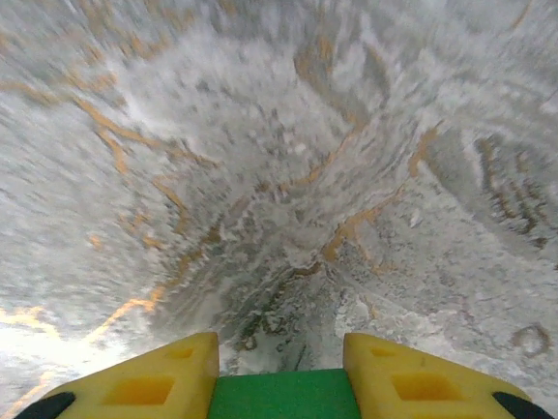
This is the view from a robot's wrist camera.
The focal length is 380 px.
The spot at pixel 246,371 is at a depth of 0.109 m.
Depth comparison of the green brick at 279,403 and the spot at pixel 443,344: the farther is the spot at pixel 443,344.
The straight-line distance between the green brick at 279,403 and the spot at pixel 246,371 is 0.032 m.
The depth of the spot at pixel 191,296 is 0.102 m.
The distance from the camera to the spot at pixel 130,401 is 0.072 m.
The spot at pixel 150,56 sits 0.087 m from the camera.
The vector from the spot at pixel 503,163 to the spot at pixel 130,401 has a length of 0.110 m.
